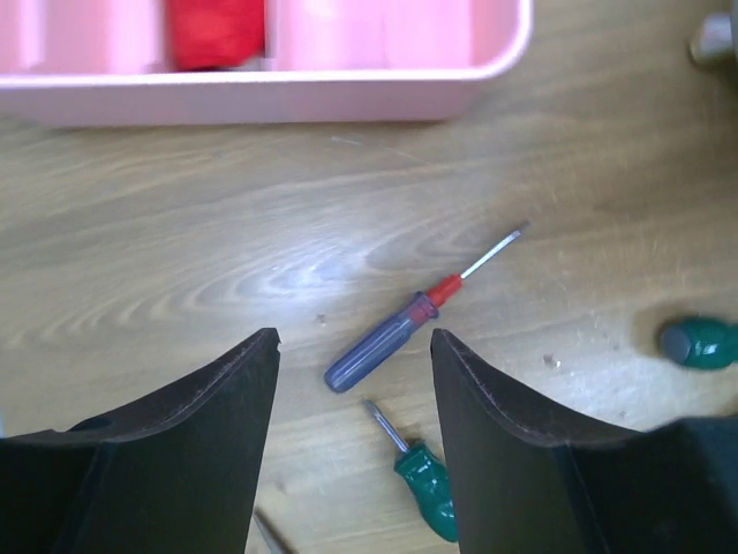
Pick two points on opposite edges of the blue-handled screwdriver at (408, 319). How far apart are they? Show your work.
Actual size ≈ 16.0 cm
Endpoints: (328, 386), (523, 224)
Apparent size = √((523 - 328)² + (386 - 224)²) = 254 px
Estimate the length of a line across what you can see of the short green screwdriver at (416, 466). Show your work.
Actual size ≈ 2.3 cm
Endpoints: (401, 476), (433, 456)
Apparent size = √((433 - 401)² + (476 - 456)²) = 38 px
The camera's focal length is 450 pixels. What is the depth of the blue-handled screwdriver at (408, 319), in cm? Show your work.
Distance from the camera = focal length × actual size / apparent size = 450 × 16.0 / 254 = 28.3 cm
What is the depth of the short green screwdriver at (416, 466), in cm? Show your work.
Distance from the camera = focal length × actual size / apparent size = 450 × 2.3 / 38 = 27.2 cm
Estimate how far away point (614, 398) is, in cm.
29.2
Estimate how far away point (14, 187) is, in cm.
29.3
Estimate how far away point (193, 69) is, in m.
0.23
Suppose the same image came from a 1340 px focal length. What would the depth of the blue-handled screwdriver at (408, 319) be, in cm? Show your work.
Distance from the camera = focal length × actual size / apparent size = 1340 × 16.0 / 254 = 84.4 cm
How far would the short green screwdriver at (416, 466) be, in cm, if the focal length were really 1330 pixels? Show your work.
Distance from the camera = focal length × actual size / apparent size = 1330 × 2.3 / 38 = 80.5 cm
